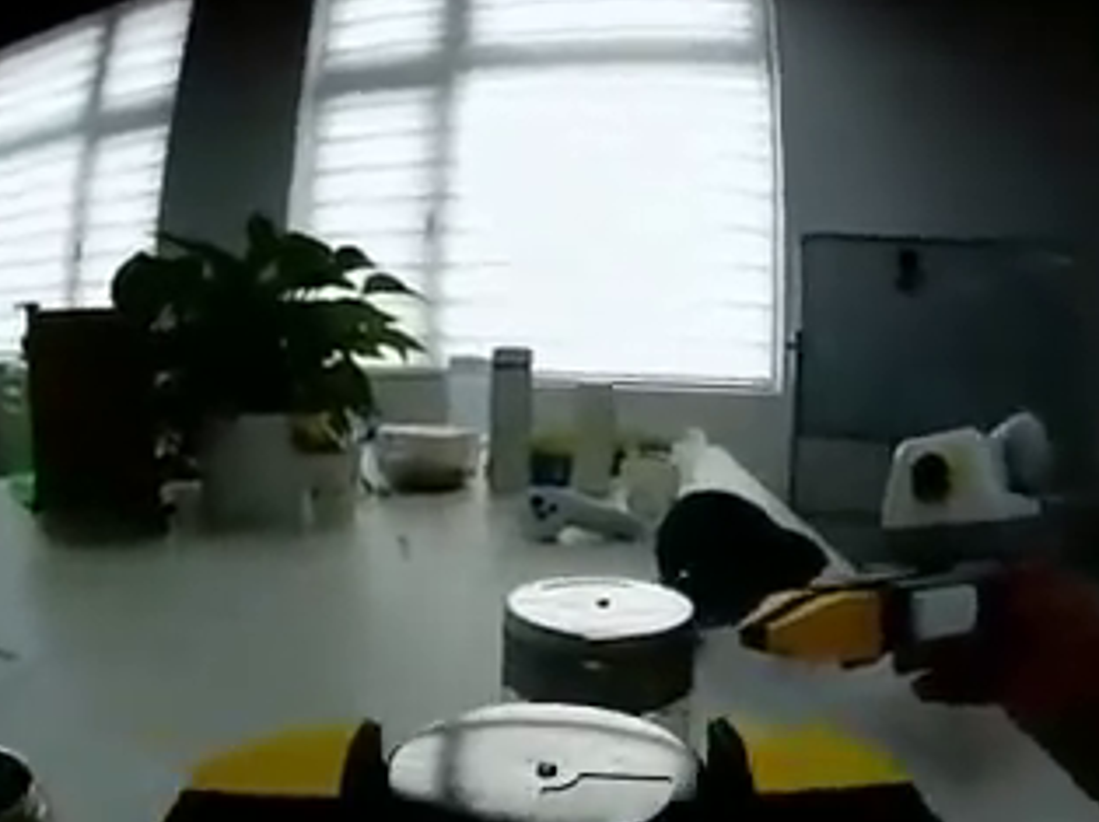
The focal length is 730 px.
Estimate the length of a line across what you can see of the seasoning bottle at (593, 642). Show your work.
Real span ≈ 5.3 cm
Edge pixels: (505, 620), (692, 667)
Apparent span = √((692 - 505)² + (667 - 620)²) = 193 px
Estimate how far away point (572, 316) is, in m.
2.461
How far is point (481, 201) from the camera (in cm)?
250.2
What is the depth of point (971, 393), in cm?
198.5
